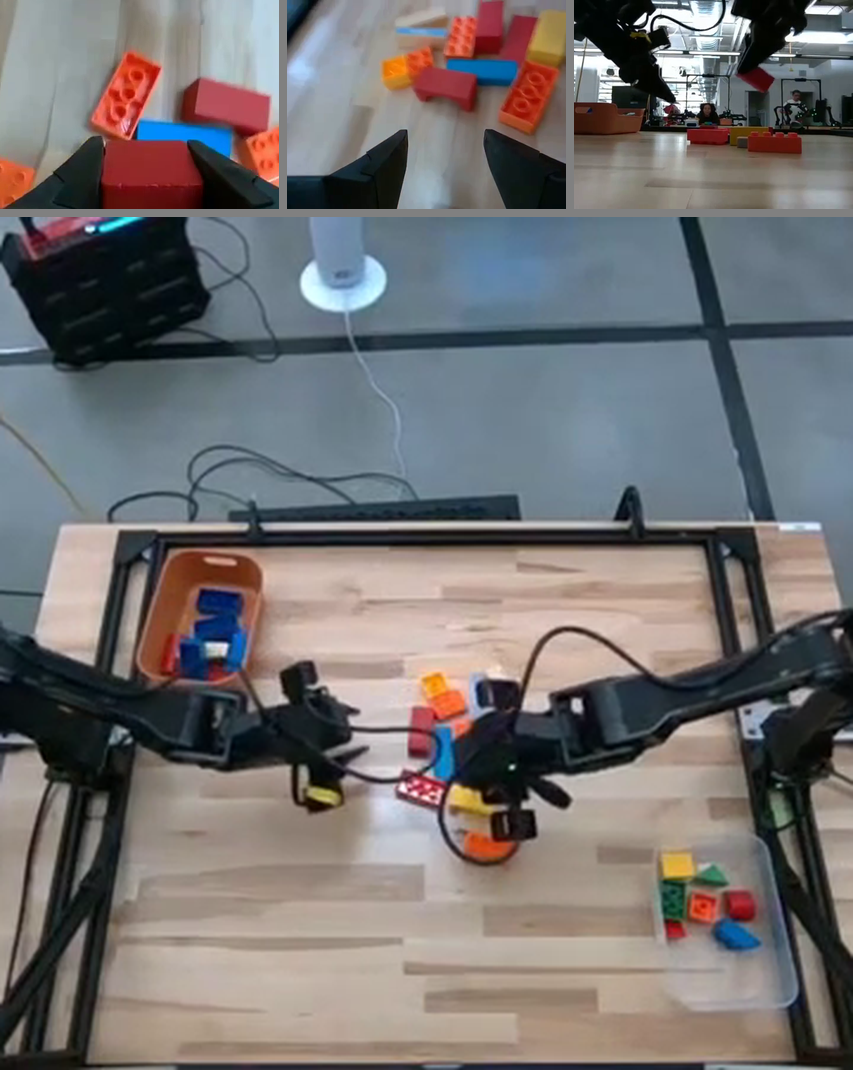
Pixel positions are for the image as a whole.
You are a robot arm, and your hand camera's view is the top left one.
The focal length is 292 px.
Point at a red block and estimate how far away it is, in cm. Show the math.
Pixel: (151, 194)
Edge pixels: (102, 200), (201, 200)
Span in pixels = 201 − 102 = 99 px
Actual span ≈ 2.8 cm
Depth = focal length × actual span ÷ span in pixels = 292 × 2.8 ÷ 99 = 8.3 cm
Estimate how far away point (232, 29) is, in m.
0.272
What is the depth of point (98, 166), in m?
0.082
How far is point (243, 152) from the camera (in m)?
0.233
